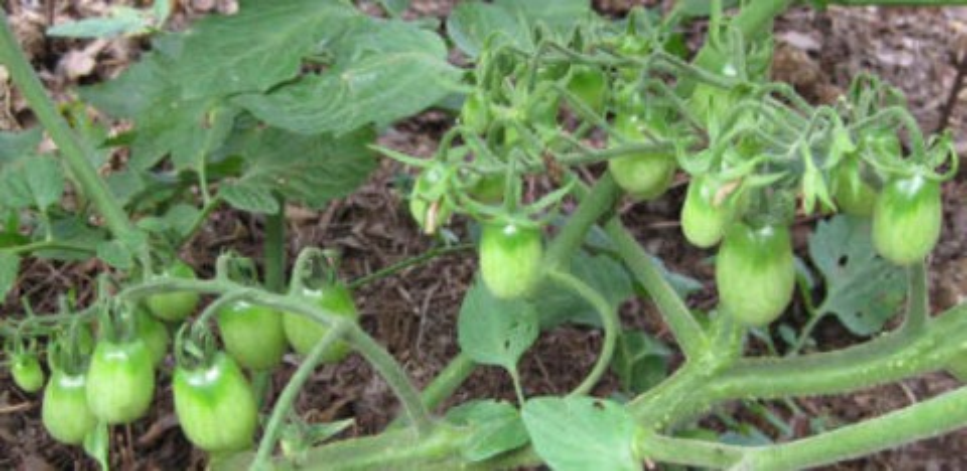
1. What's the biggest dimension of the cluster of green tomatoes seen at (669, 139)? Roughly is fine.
16 centimetres.
